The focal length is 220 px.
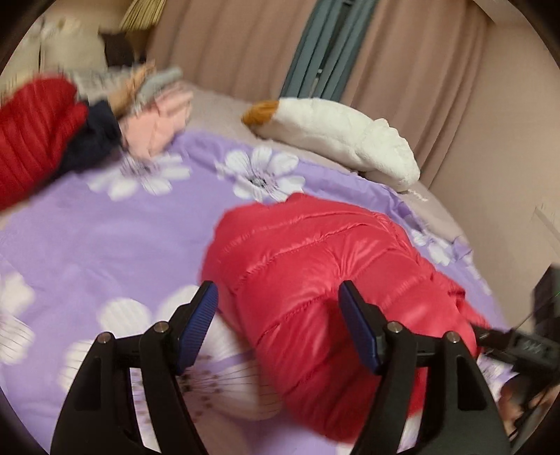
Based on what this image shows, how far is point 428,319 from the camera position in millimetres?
98

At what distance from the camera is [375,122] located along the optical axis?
1.895 feet

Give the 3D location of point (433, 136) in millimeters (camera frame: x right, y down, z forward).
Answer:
(1053, -637, 1105)

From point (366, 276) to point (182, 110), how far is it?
641mm

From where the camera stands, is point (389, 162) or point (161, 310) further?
point (389, 162)

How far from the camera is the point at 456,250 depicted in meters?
0.557

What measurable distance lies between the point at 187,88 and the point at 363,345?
1.321 m

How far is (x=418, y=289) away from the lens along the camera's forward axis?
0.119 meters

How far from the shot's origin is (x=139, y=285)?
0.691ft

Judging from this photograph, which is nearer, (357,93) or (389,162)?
(389,162)

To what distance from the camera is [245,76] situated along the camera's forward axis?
102.9 centimetres

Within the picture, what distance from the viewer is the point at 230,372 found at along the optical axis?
0.564ft

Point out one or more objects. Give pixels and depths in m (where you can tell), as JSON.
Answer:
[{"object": "shiny red quilted puffer jacket", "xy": [315, 280]}, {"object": "purple floral bedspread", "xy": [105, 228], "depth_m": 0.250}]

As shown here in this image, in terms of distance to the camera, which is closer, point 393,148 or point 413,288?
point 413,288

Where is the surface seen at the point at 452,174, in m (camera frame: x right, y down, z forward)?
(1.199, -0.378, 1.110)

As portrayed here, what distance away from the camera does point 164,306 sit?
0.669ft

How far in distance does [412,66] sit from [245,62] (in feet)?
3.365

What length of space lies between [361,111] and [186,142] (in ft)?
3.455
